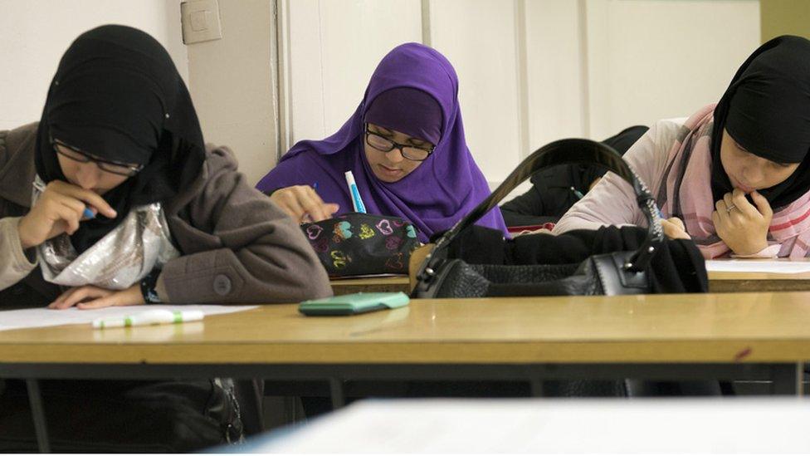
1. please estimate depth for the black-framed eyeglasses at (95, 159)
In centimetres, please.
Depth: 195.8cm.
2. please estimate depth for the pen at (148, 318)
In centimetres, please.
Depth: 168.4cm.
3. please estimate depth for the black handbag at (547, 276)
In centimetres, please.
Depth: 188.7cm.
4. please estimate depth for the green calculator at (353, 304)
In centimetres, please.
Depth: 168.4cm.
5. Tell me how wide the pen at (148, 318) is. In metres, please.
I'd estimate 0.016m.
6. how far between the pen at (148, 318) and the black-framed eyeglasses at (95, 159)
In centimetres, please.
The distance is about 35.9cm.
